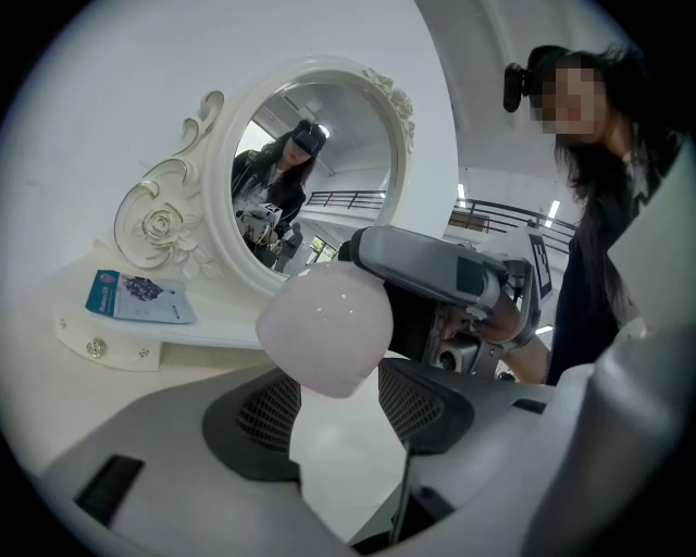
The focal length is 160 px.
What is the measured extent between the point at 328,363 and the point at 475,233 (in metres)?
3.274

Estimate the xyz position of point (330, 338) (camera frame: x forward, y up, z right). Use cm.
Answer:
(7.4, -2.9, -0.7)

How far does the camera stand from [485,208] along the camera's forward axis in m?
2.631

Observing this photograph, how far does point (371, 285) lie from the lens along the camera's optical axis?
3.67 inches

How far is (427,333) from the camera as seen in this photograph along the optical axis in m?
0.123

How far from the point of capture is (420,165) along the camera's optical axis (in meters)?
0.540

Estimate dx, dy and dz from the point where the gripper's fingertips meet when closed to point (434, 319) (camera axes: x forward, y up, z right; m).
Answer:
(0.008, 0.020, 0.062)

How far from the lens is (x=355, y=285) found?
0.085 m

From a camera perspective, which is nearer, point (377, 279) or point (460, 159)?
point (377, 279)

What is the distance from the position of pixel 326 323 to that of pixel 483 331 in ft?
0.367

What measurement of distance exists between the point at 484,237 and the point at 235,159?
3.245m

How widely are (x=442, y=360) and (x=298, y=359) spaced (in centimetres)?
10.9

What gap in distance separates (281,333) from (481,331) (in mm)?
133

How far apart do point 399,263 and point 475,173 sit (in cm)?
549.1

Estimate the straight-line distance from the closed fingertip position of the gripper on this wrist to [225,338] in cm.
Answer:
20.5

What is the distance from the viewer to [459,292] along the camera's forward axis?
7.9 centimetres

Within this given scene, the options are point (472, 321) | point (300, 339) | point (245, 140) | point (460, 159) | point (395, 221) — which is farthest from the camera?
point (460, 159)

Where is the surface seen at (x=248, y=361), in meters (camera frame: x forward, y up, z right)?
(0.274, -0.168, -0.192)

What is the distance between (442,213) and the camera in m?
0.902

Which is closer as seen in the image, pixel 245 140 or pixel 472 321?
pixel 472 321

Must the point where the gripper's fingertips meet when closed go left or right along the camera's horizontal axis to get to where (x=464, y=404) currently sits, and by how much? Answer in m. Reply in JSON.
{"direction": "right", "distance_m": 0.034}

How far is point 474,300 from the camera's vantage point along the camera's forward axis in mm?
78

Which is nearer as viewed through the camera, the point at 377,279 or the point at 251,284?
the point at 377,279

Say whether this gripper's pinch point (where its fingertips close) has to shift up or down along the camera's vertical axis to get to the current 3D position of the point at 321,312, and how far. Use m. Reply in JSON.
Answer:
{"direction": "up", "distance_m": 0.037}

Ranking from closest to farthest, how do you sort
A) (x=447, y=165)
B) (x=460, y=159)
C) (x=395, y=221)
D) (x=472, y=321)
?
(x=472, y=321), (x=395, y=221), (x=447, y=165), (x=460, y=159)

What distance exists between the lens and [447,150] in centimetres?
71.6

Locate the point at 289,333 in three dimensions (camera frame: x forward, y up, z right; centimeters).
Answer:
(7.4, -2.7, -2.7)
